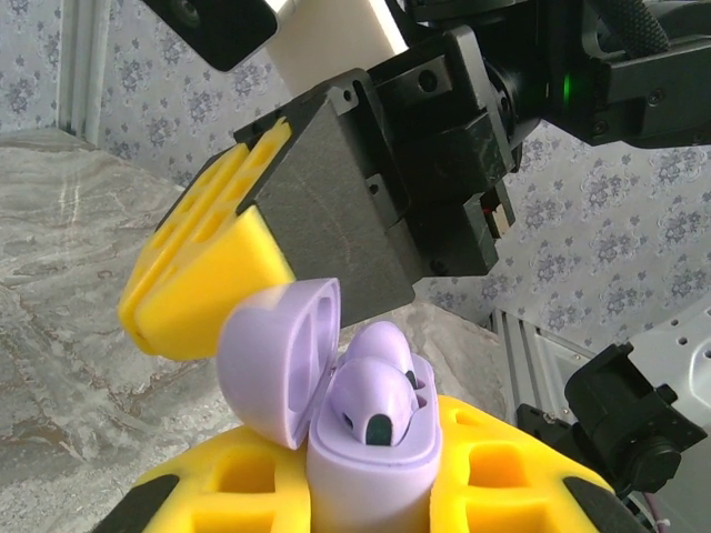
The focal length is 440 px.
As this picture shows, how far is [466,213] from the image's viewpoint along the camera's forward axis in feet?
0.403

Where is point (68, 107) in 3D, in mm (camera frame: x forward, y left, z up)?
(669, 454, 248)

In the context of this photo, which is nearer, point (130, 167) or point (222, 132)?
point (130, 167)

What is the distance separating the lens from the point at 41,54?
1.979 feet

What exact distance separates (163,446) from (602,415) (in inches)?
12.80

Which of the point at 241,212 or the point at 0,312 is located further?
the point at 0,312

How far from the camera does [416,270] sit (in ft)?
0.449

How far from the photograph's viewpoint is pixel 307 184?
9.9 cm

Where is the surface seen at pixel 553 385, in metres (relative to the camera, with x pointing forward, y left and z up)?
(0.560, -0.249, -0.154)

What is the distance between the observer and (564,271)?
645 millimetres

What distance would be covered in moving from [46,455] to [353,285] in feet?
0.902

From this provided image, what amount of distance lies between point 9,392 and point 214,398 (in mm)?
136

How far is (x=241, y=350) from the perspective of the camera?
6.3cm

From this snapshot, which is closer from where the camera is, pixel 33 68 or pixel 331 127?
pixel 331 127

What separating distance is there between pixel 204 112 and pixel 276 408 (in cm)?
68.9

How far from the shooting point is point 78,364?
329mm

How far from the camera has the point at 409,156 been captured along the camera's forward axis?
0.405 feet

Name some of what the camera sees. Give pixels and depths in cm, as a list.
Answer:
- open charging case [369,456]: 5.8 cm
- earbuds [378,390]: 6.3 cm
